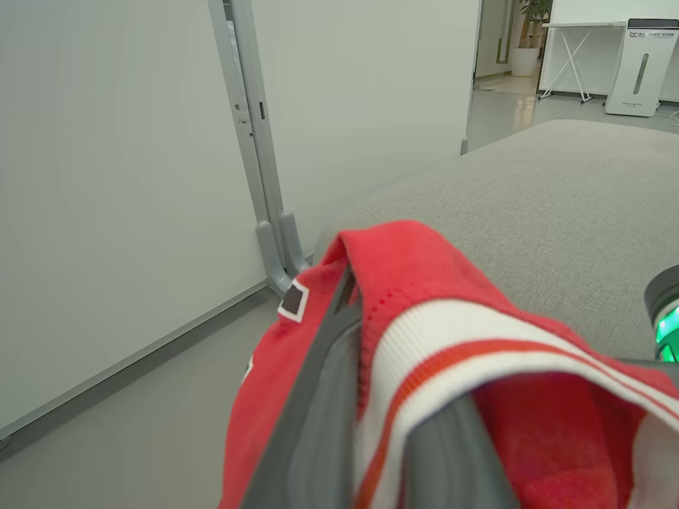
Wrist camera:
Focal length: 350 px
(1) Need depth of pixel x=443, y=138 from the camera.
(A) 74.2 inches
(B) 51.0 inches
(C) 35.1 inches
(D) 108.0 inches
Solution: (B) 51.0 inches
(2) Ranking pixel x=428, y=121 and pixel x=34, y=283 by distance from the camera, which comes out farther?
(A) pixel x=34, y=283
(B) pixel x=428, y=121
Solution: (B) pixel x=428, y=121
(3) Guess how far pixel x=512, y=222 is from the lens.
(A) 41.0 inches
(B) 13.2 inches
(C) 19.3 inches
(D) 28.1 inches
Solution: (C) 19.3 inches
(4) Depth of pixel x=145, y=19 from the viewer?
(A) 10.0 inches
(B) 21.8 inches
(C) 4.6 inches
Solution: (B) 21.8 inches
(5) Range to pixel x=71, y=469?
(A) 12.4 inches
(B) 91.0 inches
(C) 24.1 inches
(D) 46.8 inches
Solution: (C) 24.1 inches
(6) Looking at this photo, what's the depth of pixel x=13, y=179?
(A) 20.1 inches
(B) 66.4 inches
(C) 120.8 inches
(D) 36.5 inches
Solution: (A) 20.1 inches
(7) Between pixel x=71, y=469 and pixel x=145, y=19, what's the distance?
(A) 113.2 inches
(B) 30.0 inches
(C) 58.3 inches
Solution: (B) 30.0 inches
(8) How far is it from pixel x=512, y=222 over to pixel x=34, y=283?
(A) 53.0 inches
(B) 29.3 inches
(C) 95.6 inches
Solution: (B) 29.3 inches
